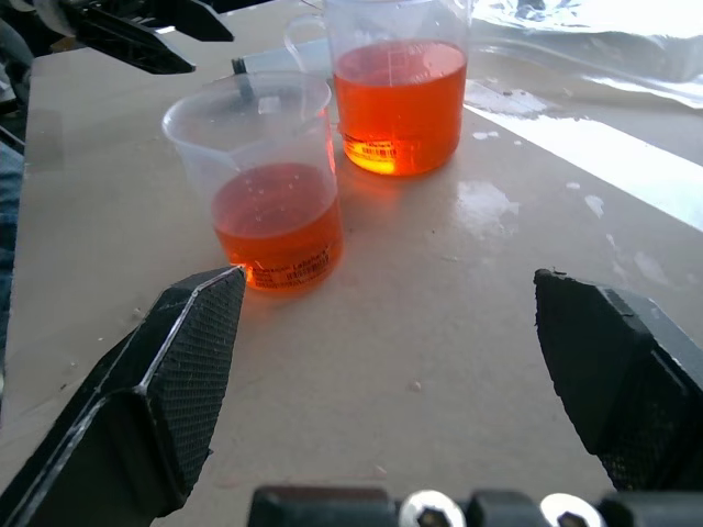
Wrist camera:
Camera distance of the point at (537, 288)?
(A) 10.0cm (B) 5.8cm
A

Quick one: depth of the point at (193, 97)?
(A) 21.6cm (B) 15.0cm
A

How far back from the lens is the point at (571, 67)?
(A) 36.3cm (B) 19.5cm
A

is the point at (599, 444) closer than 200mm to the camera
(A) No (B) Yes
B

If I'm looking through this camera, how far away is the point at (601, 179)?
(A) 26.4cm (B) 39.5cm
A

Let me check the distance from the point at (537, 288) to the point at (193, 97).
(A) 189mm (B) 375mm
A

